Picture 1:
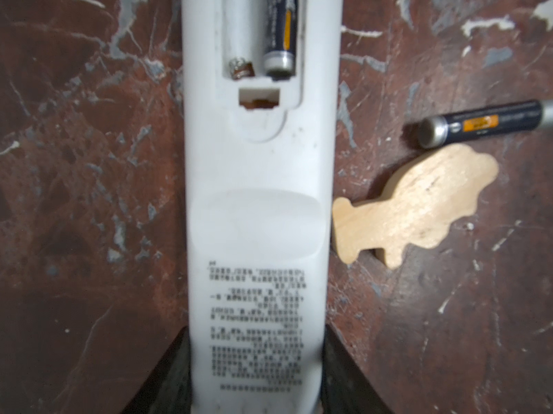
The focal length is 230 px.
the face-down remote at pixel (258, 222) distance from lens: 2.9 in
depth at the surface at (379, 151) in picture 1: 3.5 in
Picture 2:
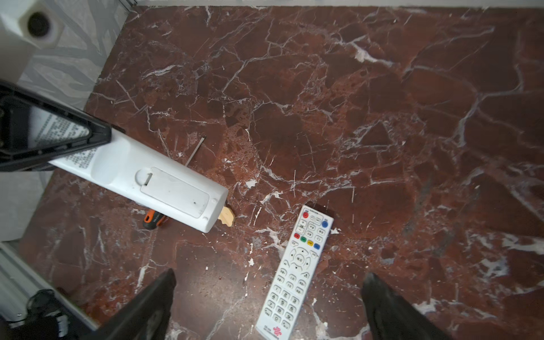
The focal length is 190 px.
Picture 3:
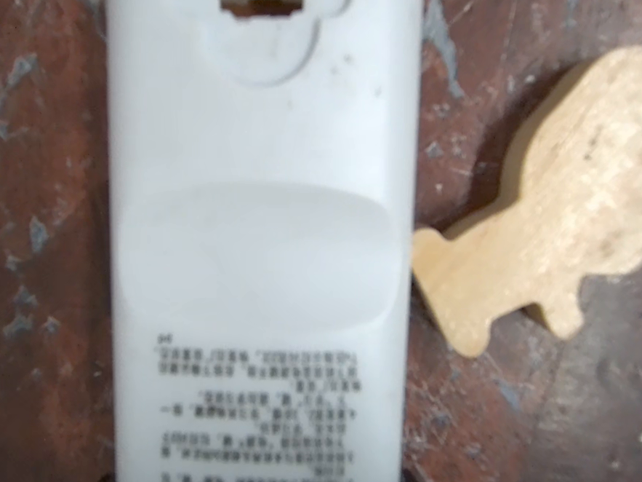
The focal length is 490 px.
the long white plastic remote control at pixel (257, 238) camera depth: 2.8 in
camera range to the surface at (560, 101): 3.3 in
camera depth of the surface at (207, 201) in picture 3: 2.8 in
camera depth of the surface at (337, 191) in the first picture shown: 3.6 in
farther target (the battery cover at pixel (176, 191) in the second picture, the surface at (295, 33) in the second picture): the surface at (295, 33) in the second picture
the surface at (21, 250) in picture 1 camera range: 3.7 in
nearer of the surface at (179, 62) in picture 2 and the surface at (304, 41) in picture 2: the surface at (304, 41) in picture 2
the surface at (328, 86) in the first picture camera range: 2.8 in
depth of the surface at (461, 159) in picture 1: 3.3 in
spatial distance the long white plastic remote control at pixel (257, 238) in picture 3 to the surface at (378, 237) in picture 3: 0.7 in
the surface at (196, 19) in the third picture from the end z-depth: 2.6 in
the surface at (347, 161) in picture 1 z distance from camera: 3.5 in
